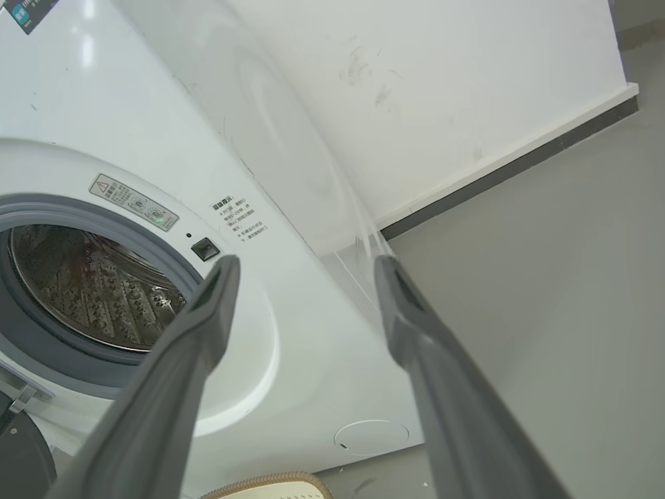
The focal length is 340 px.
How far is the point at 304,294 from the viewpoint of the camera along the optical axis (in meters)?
0.37

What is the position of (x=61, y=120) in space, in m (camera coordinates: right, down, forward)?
(-0.220, -0.105, 0.255)

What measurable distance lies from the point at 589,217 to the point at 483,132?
0.31 metres

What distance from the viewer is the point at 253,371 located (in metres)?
0.47

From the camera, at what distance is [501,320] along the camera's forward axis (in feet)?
2.21

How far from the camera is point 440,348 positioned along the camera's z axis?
81 millimetres

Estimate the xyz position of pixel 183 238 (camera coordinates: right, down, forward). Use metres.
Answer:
(-0.154, -0.011, 0.345)

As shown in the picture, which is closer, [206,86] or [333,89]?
[206,86]

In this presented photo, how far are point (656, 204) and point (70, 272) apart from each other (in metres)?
1.14

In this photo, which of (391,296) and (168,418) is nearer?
(168,418)

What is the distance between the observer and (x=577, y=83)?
0.83m

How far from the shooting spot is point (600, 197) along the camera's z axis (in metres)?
0.75

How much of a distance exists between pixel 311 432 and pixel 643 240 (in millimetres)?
661

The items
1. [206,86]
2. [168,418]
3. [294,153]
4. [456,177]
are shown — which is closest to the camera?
[168,418]

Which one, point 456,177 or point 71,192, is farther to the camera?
point 456,177

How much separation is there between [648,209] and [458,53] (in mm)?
494

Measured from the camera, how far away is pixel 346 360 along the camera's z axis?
431 mm

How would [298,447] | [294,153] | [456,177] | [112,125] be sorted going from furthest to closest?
[456,177]
[298,447]
[294,153]
[112,125]

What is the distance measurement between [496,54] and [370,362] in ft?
2.47

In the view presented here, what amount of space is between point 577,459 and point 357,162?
2.395ft

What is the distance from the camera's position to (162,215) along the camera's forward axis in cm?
32.8

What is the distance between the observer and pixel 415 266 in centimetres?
91.4

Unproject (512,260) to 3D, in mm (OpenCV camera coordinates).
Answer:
(382, 22, 760)
